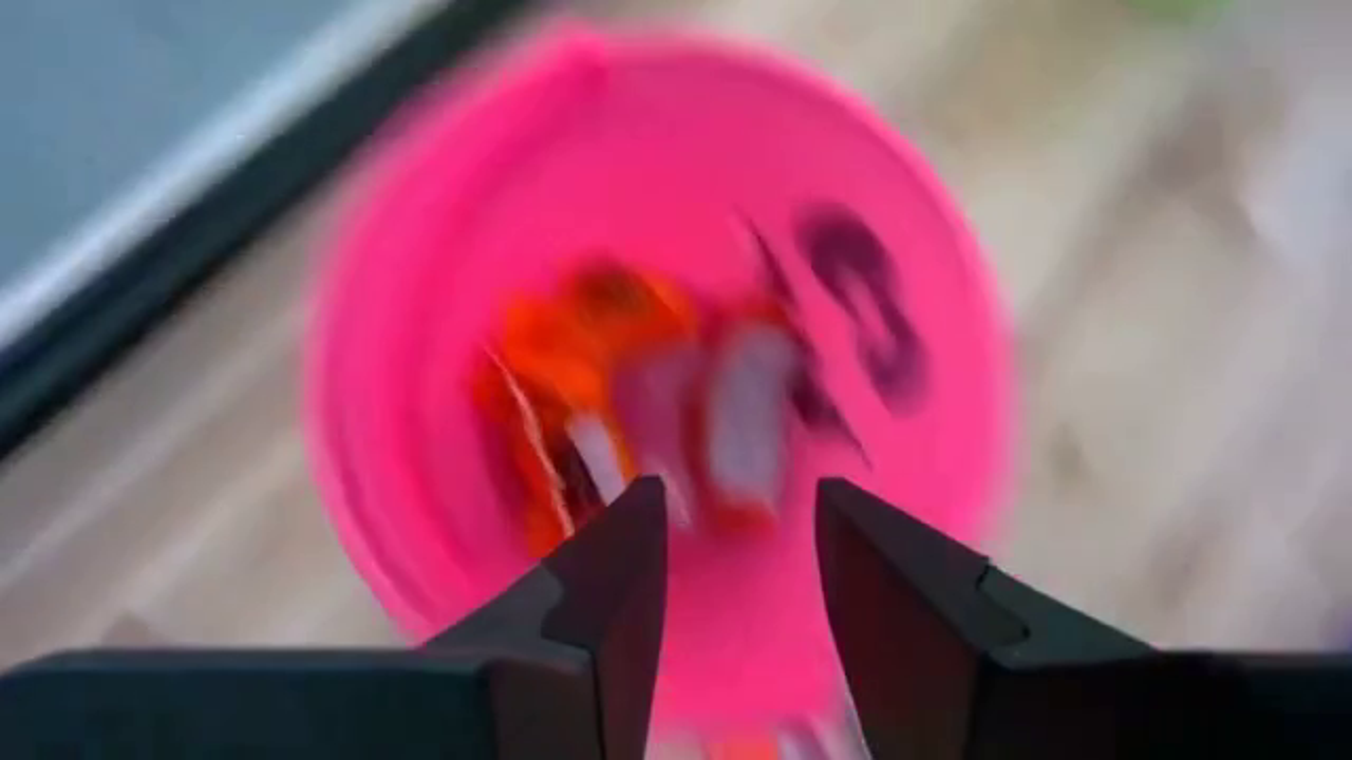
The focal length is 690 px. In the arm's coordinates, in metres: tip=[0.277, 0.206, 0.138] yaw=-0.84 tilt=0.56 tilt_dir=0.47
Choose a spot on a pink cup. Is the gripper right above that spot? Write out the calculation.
Pink cup: pixel (630, 146)
Spot straight below the gripper: (649, 513)
Error right in the picture ~ -0.015 m
Error up in the picture ~ 0.091 m
Picture right, in the arm's axes = (cos(yaw), sin(yaw)) = (cos(-0.84), sin(-0.84)) = (0.667, -0.745)
Picture up, in the arm's axes = (-sin(yaw), cos(yaw)) = (0.745, 0.667)
Move = error right * picture right + error up * picture up = -0.015 * (0.667, -0.745) + 0.091 * (0.745, 0.667) = (0.058, 0.072) m
Target = tip + move = (0.277, 0.206) + (0.058, 0.072) = (0.335, 0.278) m
Length of the move = sqrt(0.058**2 + 0.072**2) = 0.092 m
Lined up (within 0.02 m)? 0.092 >= 0.02, so no
